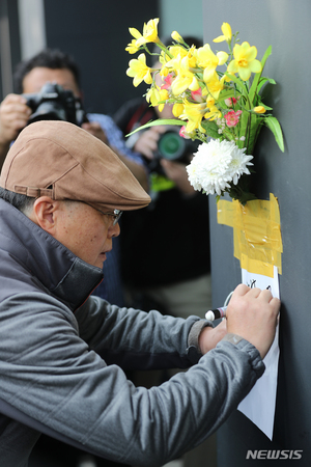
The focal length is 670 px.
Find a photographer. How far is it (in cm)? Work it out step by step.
Position in the image: (164, 224)
Edge pixels: (156, 64), (176, 313)
Size in the image = sqrt((176 - 156)**2 + (313 - 64)**2) = 250 px
True size ~ 71.8 cm
Depth = focal length * true size / size in the image = 670 * 71.8 / 250 = 192.4 cm
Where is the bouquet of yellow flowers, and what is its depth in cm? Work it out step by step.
Position in the image: (208, 104)
Edge pixels: (157, 19), (254, 197)
Size in the image = sqrt((254 - 157)**2 + (197 - 19)**2) = 203 px
True size ~ 32.6 cm
Depth = focal length * true size / size in the image = 670 * 32.6 / 203 = 107.6 cm
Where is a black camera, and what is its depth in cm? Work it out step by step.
Position in the image: (55, 105)
Edge pixels: (22, 94), (84, 111)
Size in the image = sqrt((84 - 22)**2 + (111 - 94)**2) = 64 px
True size ~ 17.4 cm
Depth = focal length * true size / size in the image = 670 * 17.4 / 64 = 182.2 cm
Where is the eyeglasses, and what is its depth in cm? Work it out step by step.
Position in the image: (113, 214)
Edge pixels: (80, 201), (119, 218)
Size in the image = sqrt((119 - 80)**2 + (218 - 201)**2) = 43 px
True size ~ 7.5 cm
Depth = focal length * true size / size in the image = 670 * 7.5 / 43 = 116.9 cm
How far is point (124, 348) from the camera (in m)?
1.283
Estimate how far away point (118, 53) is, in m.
1.854
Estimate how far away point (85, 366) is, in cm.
100.3
